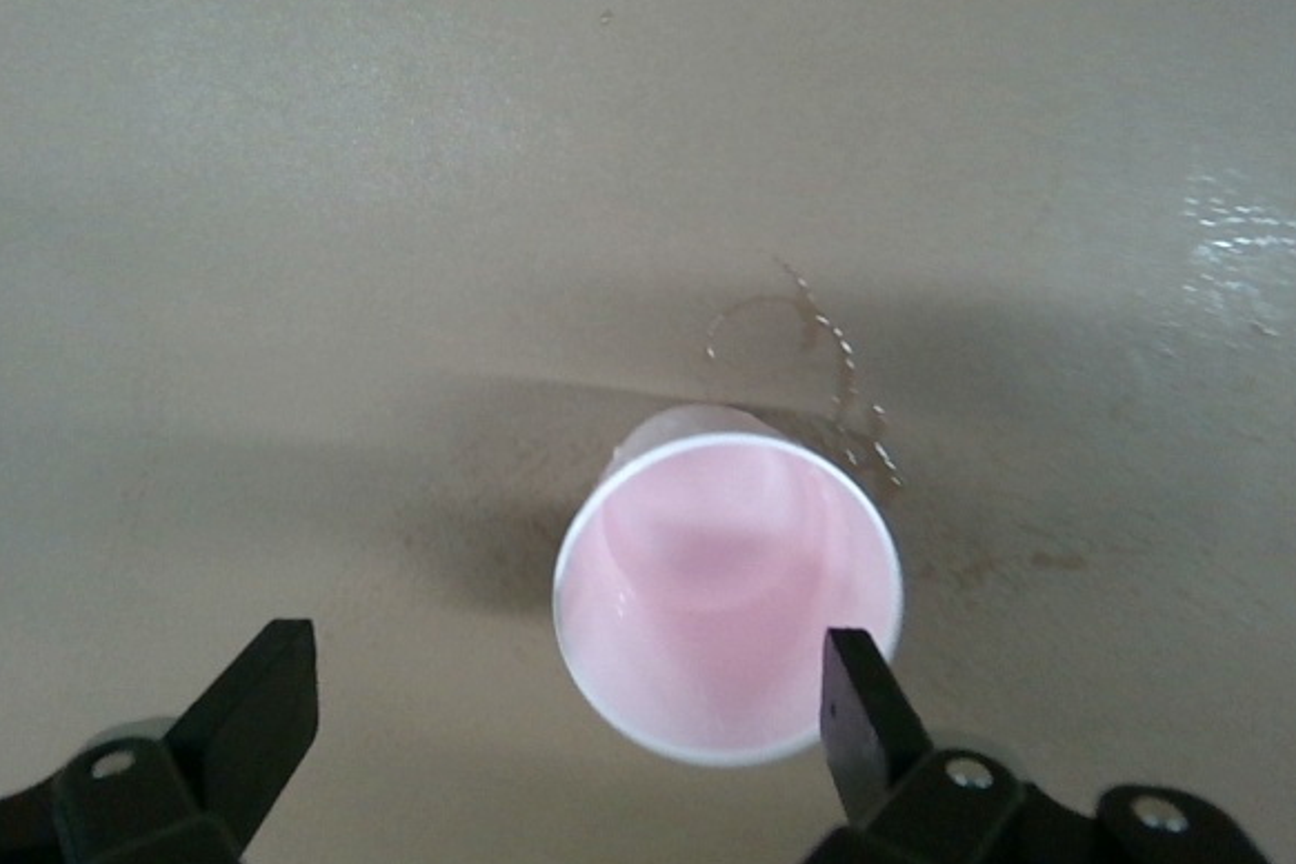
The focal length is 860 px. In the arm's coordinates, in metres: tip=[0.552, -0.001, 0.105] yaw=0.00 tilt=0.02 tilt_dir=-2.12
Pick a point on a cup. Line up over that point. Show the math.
Cup: pixel (730, 580)
Where the gripper would land: (596, 509)
Gap right in the image ≈ 0.042 m
Gap up in the image ≈ -0.025 m
Image right, in the arm's axes = (cos(yaw), sin(yaw)) = (cos(0.00), sin(0.00)) = (1.000, 0.000)
Image up, in the arm's axes = (-sin(yaw), cos(yaw)) = (0.000, 1.000)
Move = gap right * image right + gap up * image up = 0.042 * (1.000, 0.000) + (-0.025) * (0.000, 1.000) = (0.042, -0.025) m
New position = tip + move = (0.552, -0.001) + (0.042, -0.025) = (0.594, -0.026) m
Length of the move = sqrt(0.042^2 + (-0.025)^2) = 0.049 m
Already lined up (within 0.02 m)? 0.049 >= 0.02, so no
